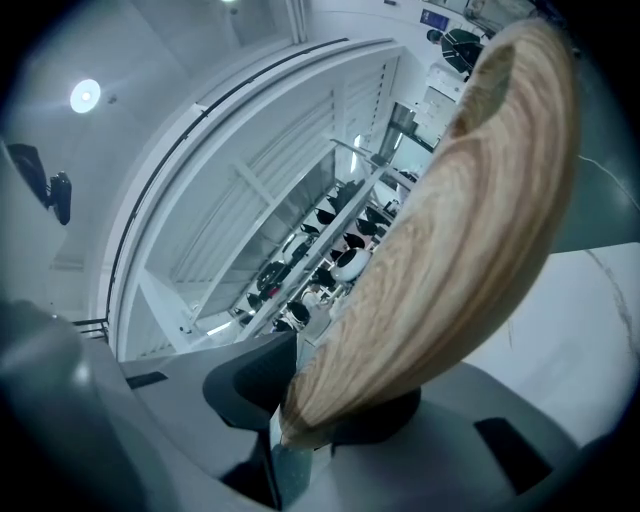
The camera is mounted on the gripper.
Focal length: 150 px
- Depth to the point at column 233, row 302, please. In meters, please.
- 1.589 m, roughly.
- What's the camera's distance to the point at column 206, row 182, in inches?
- Depth: 47.5 in.
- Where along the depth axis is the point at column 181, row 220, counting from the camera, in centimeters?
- Somewhere near 128.8 cm.
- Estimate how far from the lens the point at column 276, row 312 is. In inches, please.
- I'd estimate 61.3 in.
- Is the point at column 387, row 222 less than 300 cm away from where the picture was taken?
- Yes
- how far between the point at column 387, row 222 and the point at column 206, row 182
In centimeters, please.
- Roughly 197.1 cm.
